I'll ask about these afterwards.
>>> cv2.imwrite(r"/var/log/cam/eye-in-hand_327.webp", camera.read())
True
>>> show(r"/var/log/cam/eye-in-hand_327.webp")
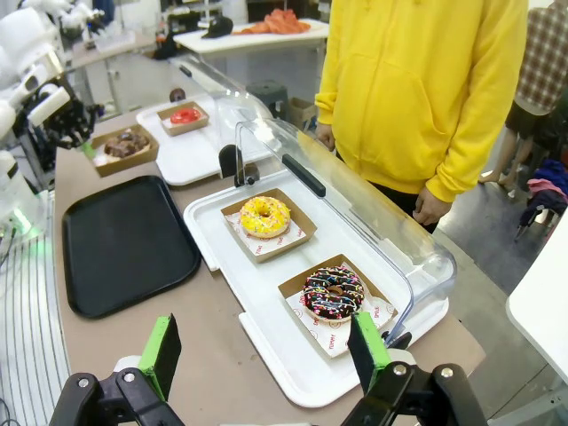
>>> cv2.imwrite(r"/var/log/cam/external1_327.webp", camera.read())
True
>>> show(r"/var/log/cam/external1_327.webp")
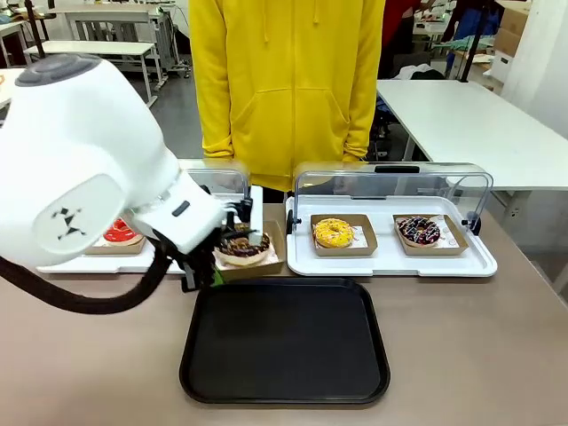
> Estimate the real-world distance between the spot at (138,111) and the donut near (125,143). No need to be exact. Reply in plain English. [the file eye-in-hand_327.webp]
Taking depth into account, the spot at (138,111) and the donut near (125,143) are 584 millimetres apart.
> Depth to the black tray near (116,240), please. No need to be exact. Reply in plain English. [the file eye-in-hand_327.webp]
Relative to the camera, the black tray near (116,240) sits at a depth of 587 millimetres.
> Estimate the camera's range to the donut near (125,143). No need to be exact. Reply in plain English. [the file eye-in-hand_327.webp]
Along the camera's viewing axis, the donut near (125,143) is 554 millimetres out.
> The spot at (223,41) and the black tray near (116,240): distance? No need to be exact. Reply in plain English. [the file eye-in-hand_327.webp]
A straight line from the spot at (223,41) to the black tray near (116,240) would be 1616 millimetres long.
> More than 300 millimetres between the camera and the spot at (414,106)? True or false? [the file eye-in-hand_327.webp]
True
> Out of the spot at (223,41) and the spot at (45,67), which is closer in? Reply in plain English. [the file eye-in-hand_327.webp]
Looking at the spot at (223,41) and the spot at (45,67), what sits nearer the lens is the spot at (45,67).
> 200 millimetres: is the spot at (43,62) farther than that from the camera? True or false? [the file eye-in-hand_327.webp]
True
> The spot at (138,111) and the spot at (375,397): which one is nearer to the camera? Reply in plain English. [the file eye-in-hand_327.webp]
Between the spot at (138,111) and the spot at (375,397), the one that comes first in depth is the spot at (375,397).
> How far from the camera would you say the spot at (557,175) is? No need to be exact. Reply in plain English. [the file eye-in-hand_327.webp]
Relative to the camera, the spot at (557,175) sits at a depth of 1569 millimetres.
